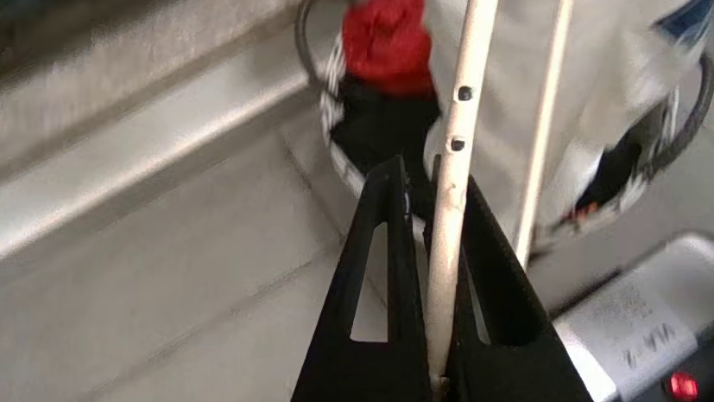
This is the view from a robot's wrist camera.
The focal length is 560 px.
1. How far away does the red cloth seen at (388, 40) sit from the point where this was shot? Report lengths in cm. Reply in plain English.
The camera sees the red cloth seen at (388, 40) at a depth of 60.5 cm.
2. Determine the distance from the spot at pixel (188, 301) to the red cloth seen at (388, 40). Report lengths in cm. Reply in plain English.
The segment joining the spot at pixel (188, 301) and the red cloth seen at (388, 40) has a length of 50.0 cm.
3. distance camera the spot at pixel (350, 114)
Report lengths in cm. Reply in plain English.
The spot at pixel (350, 114) is at a depth of 60.3 cm.
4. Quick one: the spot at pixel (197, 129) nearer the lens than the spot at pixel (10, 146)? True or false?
false
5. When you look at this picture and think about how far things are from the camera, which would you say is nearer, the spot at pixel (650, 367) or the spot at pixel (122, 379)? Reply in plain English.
Of the spot at pixel (650, 367) and the spot at pixel (122, 379), the lower depth value goes to the spot at pixel (650, 367).
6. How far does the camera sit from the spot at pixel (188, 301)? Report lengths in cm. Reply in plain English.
In this image, the depth of the spot at pixel (188, 301) is roughly 85.2 cm.
